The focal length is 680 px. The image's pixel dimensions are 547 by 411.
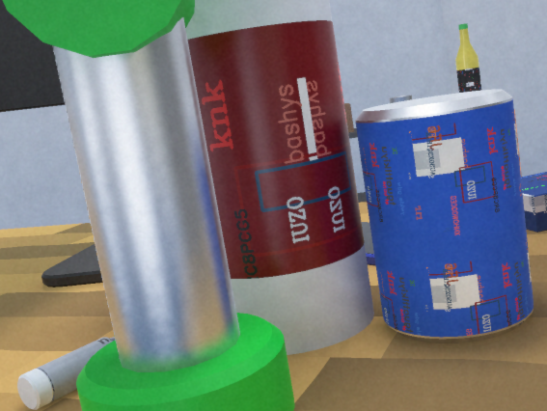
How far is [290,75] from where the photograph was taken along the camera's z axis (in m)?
0.309

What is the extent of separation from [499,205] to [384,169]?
53 mm

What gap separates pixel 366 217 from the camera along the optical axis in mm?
612

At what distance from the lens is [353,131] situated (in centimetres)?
230.9

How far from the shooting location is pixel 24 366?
377 millimetres

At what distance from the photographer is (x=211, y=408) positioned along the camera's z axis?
9.04 inches

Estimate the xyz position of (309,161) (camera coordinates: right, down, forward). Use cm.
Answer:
(1.7, -2.1, 31.7)

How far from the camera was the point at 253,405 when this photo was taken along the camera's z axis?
23.8cm

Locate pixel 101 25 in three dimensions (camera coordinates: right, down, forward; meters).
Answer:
(-0.053, -0.056, 0.213)

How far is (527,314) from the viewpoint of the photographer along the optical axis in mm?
312

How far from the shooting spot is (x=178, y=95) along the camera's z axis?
0.236m

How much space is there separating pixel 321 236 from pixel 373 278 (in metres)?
0.116

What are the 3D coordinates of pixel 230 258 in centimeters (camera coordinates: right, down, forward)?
(-2.1, 2.5, 32.8)

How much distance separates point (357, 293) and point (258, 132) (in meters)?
0.097

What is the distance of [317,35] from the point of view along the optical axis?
1.043 feet
